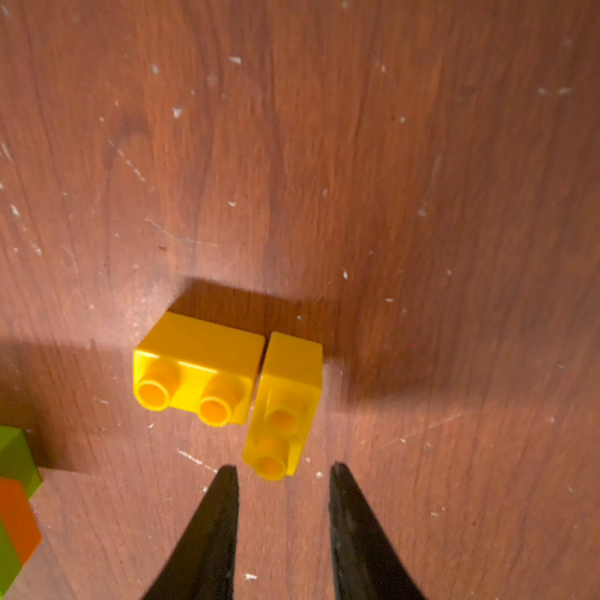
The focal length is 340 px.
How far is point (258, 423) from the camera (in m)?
0.085
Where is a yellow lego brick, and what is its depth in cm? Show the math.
Pixel: (194, 359)
Edges: (133, 354), (253, 384)
Size in the image = sqrt((253 - 133)**2 + (384 - 354)**2) = 124 px
Physical size ~ 3.0 cm
Distance = focal length * physical size / size in the image = 340 * 3.0 / 124 = 8.2 cm
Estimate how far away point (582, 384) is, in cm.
9.6
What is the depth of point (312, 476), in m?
0.123
